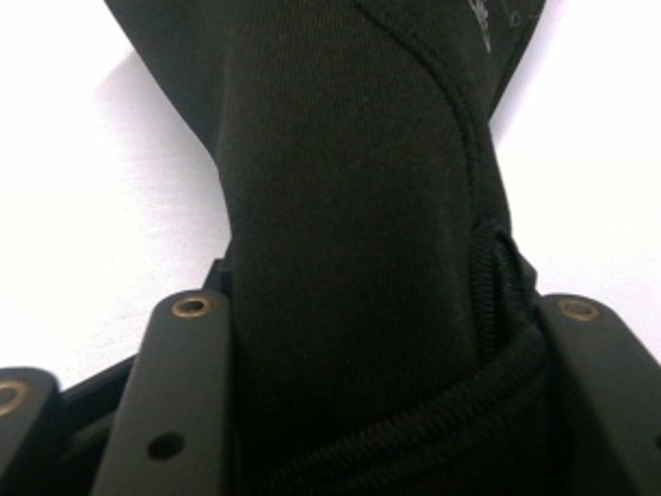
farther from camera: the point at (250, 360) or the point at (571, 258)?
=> the point at (571, 258)
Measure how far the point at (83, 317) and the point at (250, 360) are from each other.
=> roughly 0.063 m
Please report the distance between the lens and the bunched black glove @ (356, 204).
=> roughly 0.068 m
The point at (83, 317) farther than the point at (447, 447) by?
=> roughly 0.051 m
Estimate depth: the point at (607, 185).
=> roughly 0.125 m
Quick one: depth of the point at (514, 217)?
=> roughly 0.122 m
